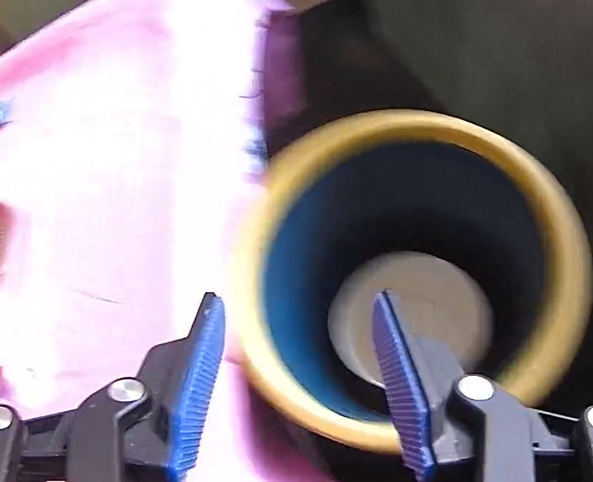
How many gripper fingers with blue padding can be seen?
Two fingers

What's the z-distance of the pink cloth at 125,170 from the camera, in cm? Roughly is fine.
approximately 31 centimetres

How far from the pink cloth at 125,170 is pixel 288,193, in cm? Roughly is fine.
approximately 12 centimetres

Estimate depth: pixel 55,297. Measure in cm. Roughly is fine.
approximately 28 centimetres

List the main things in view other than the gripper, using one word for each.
Cloth, container

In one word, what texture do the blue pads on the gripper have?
Ridged

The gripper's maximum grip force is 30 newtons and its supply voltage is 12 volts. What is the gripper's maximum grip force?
The gripper's maximum grip force is 30 newtons.

